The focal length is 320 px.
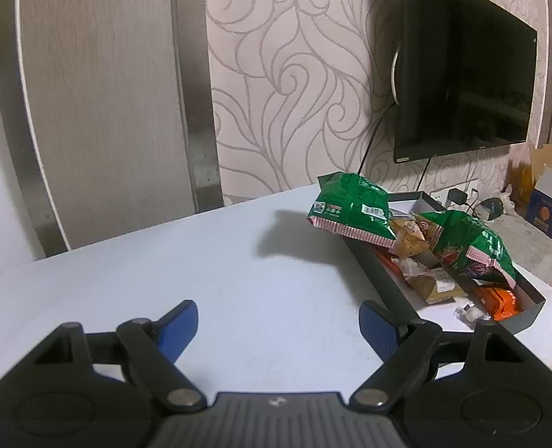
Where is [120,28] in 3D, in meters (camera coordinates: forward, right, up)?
(0.403, -0.255, 0.321)

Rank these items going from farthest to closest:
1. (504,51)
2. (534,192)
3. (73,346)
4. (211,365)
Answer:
(534,192), (504,51), (211,365), (73,346)

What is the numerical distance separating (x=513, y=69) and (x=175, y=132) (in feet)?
3.875

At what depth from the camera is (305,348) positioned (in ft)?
0.944

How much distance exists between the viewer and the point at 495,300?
0.290m

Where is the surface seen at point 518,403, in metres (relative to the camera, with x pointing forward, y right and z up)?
(0.044, 0.051, -0.038)

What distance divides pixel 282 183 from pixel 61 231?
492 millimetres

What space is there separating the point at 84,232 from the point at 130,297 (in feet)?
0.861

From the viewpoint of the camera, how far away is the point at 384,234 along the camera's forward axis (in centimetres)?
35.1

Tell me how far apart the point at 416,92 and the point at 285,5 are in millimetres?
377

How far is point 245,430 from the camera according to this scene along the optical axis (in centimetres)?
4.9

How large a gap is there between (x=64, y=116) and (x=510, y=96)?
1360mm

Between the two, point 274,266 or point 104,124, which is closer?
point 274,266

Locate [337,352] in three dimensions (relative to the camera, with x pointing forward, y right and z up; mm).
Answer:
(282, 58, -122)

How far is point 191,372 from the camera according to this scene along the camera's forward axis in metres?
0.263

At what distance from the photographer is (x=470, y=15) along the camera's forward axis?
0.644m

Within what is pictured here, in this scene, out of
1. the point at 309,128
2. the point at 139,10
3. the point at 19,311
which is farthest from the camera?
the point at 309,128

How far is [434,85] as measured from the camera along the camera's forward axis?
700mm

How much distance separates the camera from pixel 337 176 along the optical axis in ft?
1.340

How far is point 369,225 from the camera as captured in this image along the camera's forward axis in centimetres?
35.4

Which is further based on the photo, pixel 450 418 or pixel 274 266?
pixel 274 266

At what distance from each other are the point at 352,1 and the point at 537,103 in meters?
1.383

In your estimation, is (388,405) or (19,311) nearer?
(388,405)
